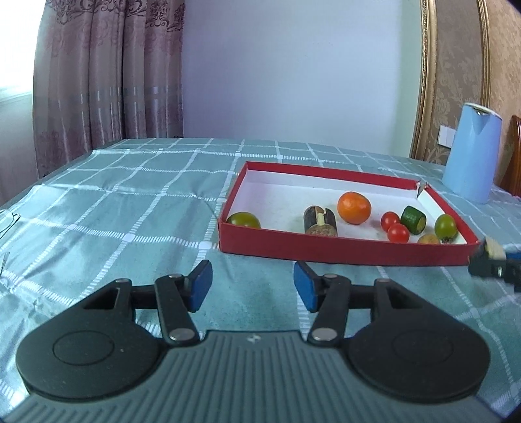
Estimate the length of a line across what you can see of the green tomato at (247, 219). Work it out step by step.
Actual size ≈ 2.9 cm
Opposite edges: (229, 216), (259, 221)
Size in pixels = √((259 − 229)² + (221 − 216)²) = 30 px
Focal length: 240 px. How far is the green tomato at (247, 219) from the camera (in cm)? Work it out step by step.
Distance = focal length × actual size ÷ size in pixels = 240 × 2.9 ÷ 30 = 23.2 cm
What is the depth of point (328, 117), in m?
1.074
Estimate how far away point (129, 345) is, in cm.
5.1
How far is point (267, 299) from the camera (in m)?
0.182
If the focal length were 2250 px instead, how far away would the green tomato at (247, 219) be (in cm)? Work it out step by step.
Distance = focal length × actual size ÷ size in pixels = 2250 × 2.9 ÷ 30 = 217.5 cm
